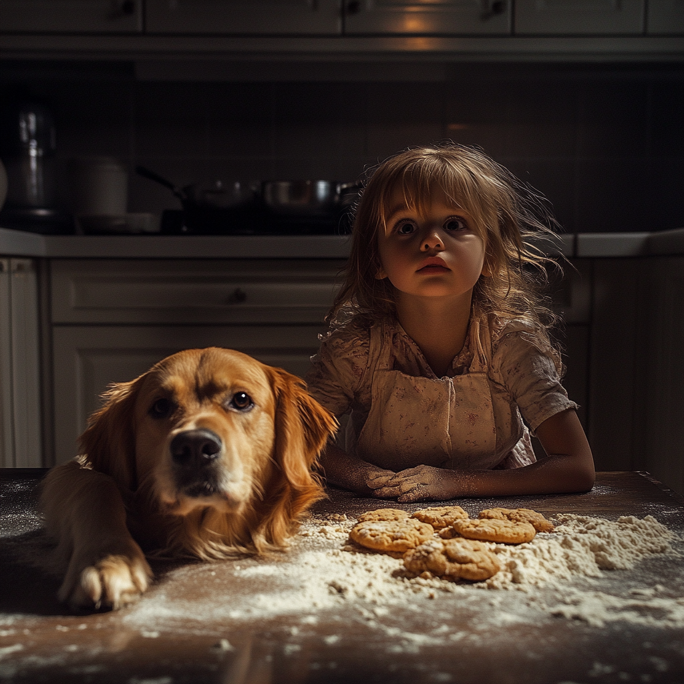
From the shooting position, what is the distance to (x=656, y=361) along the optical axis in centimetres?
222

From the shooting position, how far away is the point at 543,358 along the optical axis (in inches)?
48.9

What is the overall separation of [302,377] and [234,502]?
1.46 meters

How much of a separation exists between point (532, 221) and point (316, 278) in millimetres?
864

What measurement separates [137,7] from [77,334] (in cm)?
117

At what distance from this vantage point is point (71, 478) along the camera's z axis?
83 cm

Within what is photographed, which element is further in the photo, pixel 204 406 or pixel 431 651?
pixel 204 406

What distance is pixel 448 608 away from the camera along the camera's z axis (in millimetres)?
606

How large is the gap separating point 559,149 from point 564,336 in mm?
1110

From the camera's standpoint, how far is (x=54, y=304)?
87.6 inches

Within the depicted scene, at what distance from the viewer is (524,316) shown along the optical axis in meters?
1.33

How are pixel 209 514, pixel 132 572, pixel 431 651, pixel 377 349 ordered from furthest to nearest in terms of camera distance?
pixel 377 349 → pixel 209 514 → pixel 132 572 → pixel 431 651

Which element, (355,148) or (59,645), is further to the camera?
(355,148)

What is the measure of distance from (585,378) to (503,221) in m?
1.11

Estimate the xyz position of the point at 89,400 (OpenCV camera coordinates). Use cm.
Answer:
(-82, 19, 227)

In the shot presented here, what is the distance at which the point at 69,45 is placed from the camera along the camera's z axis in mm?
2471

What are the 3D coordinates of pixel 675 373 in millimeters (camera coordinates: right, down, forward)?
(1010, 94, 2107)

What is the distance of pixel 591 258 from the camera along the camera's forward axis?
2.25m

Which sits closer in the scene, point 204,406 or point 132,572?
point 132,572

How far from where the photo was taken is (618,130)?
2.97m

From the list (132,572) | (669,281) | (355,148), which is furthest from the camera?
(355,148)

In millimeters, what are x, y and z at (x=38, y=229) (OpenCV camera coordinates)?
(-1133, -420, 2600)

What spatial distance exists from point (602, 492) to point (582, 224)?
2.22m
